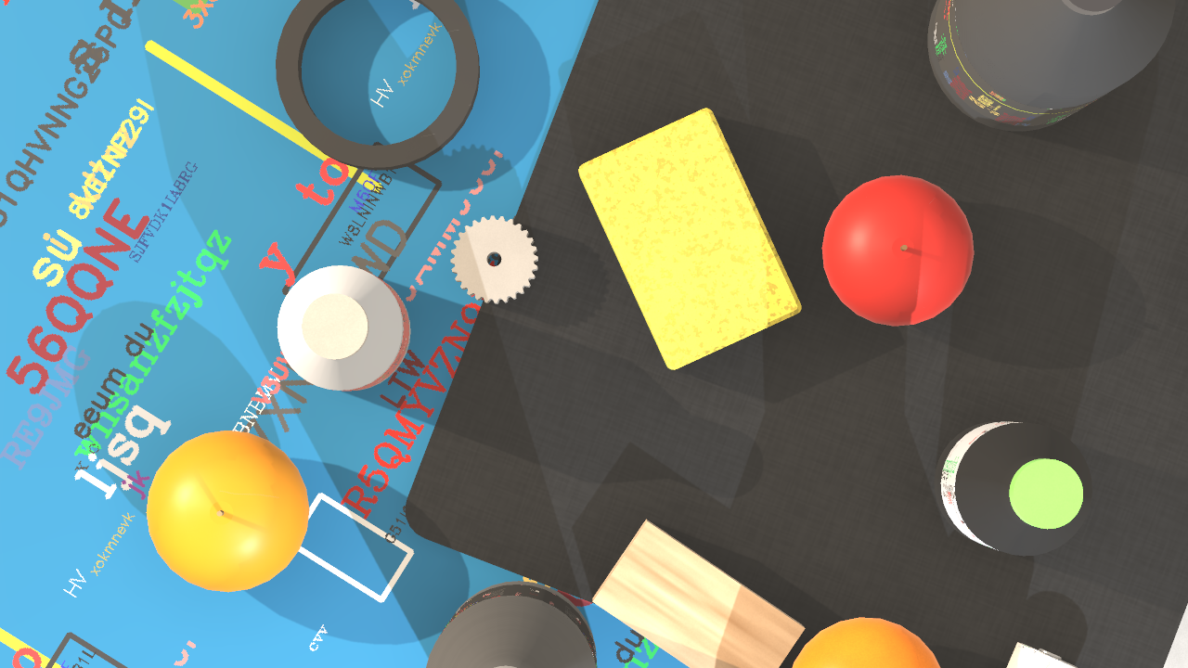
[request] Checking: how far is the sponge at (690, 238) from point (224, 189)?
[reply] ~0.23 m.
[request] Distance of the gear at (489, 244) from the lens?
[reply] ~1.99 m.
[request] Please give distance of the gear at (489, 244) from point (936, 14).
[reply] ~0.24 m.
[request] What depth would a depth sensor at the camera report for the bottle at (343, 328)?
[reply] ~1.89 m.
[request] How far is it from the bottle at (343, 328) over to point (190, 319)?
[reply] ~0.15 m.
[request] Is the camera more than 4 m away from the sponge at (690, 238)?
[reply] Nope.
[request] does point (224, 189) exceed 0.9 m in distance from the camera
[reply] Yep.
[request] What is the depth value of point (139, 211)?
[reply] ~2.02 m.
